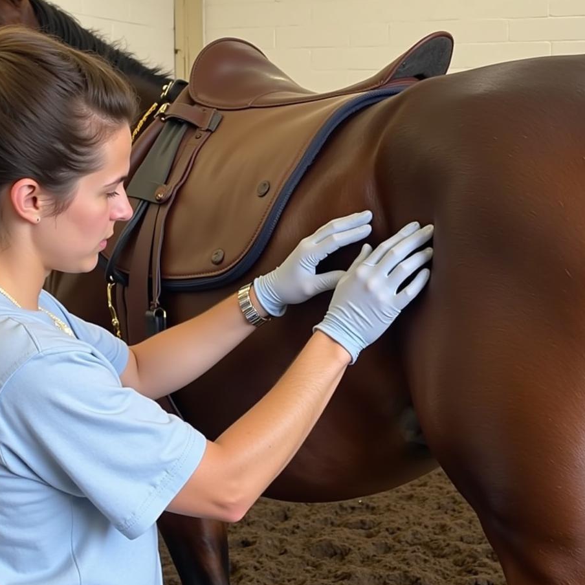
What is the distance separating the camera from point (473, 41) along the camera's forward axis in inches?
173

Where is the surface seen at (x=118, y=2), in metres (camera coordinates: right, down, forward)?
(-0.99, -1.65, 4.54)

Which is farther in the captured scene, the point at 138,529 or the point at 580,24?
the point at 580,24

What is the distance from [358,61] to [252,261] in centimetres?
365

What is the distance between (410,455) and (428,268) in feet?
1.13

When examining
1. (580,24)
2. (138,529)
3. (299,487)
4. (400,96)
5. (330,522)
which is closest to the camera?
(138,529)

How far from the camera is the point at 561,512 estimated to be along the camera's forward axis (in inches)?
34.3

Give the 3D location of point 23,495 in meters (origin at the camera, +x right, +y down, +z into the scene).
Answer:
(-0.30, 0.22, 0.88)

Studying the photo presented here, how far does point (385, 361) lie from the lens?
1.10 m

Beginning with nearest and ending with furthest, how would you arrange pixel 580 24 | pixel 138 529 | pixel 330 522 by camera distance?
pixel 138 529, pixel 330 522, pixel 580 24

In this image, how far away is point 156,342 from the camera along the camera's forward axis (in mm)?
1268

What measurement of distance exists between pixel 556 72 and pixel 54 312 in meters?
0.74

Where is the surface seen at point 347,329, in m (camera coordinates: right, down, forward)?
(0.07, 0.05, 1.02)

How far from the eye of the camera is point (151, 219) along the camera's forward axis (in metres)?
1.49

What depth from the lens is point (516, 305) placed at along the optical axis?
90 centimetres

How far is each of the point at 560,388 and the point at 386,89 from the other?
603 mm

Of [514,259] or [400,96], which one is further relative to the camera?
[400,96]

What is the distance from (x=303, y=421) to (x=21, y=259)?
383 millimetres

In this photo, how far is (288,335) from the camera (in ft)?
4.06

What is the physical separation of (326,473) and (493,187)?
575 mm

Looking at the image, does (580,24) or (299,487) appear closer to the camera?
(299,487)

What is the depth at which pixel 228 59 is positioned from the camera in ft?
5.64

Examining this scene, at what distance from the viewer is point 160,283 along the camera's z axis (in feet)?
4.68
